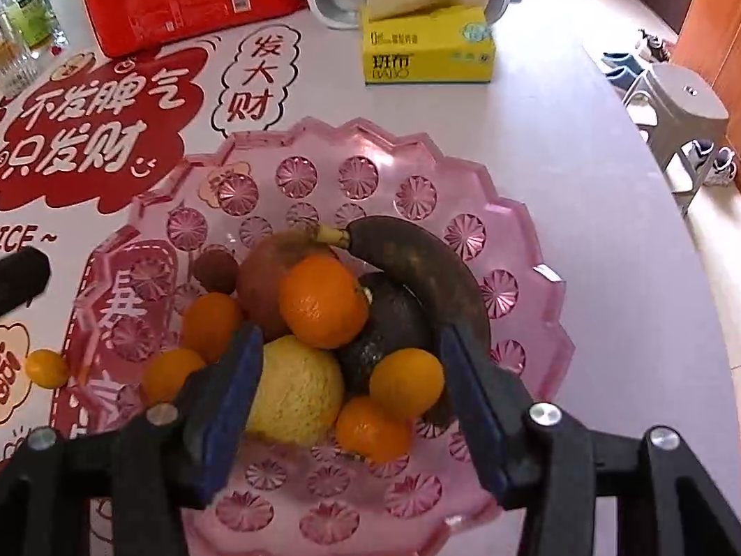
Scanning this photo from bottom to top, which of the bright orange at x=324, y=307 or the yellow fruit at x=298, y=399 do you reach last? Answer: The bright orange
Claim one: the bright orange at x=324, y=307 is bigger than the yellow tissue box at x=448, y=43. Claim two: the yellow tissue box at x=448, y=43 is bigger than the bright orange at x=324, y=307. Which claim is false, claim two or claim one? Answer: Claim one
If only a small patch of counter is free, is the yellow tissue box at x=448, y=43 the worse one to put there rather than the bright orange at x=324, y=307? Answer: Yes
